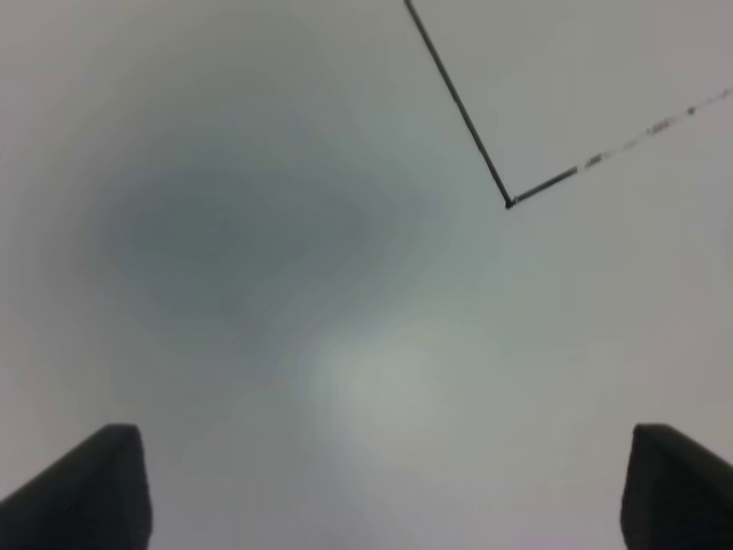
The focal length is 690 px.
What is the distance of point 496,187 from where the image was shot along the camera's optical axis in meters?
0.318

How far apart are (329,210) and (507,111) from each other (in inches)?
3.66

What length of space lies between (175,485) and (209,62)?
18.2 cm

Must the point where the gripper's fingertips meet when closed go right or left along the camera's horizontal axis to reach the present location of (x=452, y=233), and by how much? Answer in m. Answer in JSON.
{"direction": "right", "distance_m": 0.033}

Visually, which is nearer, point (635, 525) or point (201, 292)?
point (635, 525)

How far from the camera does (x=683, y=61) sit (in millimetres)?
327

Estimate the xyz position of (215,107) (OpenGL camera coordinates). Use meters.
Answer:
(-0.067, 0.074, -0.298)

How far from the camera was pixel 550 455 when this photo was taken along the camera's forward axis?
0.327 meters

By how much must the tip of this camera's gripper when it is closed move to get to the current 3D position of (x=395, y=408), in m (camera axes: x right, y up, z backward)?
(0.007, -0.029, -0.192)

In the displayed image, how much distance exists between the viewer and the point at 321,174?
306mm

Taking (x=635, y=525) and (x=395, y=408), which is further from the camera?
(x=395, y=408)

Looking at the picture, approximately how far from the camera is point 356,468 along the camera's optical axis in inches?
12.37

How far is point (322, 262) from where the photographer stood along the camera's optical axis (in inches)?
12.11

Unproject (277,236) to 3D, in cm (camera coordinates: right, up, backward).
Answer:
(-4.2, 1.9, -30.4)

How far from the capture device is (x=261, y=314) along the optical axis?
1.000ft

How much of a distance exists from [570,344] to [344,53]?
0.551 ft

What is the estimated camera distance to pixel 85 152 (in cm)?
29.1

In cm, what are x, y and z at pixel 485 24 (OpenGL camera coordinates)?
(5.0, 11.4, -31.3)

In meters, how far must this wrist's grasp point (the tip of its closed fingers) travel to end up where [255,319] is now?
0.189

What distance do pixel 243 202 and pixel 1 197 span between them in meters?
0.097

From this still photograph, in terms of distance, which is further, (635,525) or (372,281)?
(372,281)

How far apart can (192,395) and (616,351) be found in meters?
0.196

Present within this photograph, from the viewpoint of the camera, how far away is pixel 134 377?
29.9cm

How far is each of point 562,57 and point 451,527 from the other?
221 millimetres

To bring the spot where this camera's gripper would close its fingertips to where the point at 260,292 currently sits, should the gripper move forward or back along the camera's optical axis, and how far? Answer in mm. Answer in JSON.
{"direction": "forward", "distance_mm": 181}
